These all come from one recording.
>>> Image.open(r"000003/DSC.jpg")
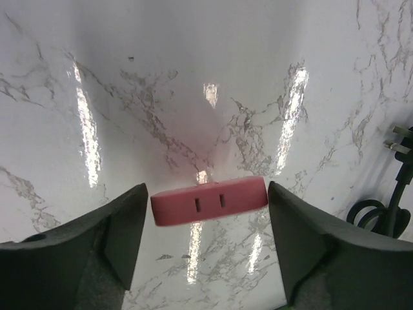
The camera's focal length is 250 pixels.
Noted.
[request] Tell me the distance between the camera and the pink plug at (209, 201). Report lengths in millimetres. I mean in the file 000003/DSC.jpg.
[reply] About 132mm.
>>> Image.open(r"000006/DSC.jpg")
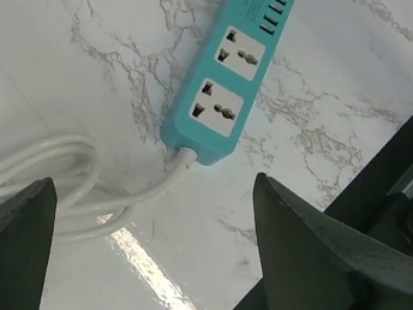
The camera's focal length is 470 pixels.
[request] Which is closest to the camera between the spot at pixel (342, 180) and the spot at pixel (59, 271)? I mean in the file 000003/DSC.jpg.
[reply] The spot at pixel (59, 271), I think.
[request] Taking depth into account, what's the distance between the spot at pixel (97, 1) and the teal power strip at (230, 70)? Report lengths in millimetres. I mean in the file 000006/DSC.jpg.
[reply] Roughly 114mm in a straight line.
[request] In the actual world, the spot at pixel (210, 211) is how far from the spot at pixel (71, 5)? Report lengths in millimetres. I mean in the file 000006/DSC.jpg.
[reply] ~186mm
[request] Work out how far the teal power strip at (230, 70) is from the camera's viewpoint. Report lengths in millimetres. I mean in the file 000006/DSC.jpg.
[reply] Estimated at 346mm.
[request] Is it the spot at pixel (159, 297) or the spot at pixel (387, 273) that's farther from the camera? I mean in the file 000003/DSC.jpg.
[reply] Farther: the spot at pixel (159, 297)
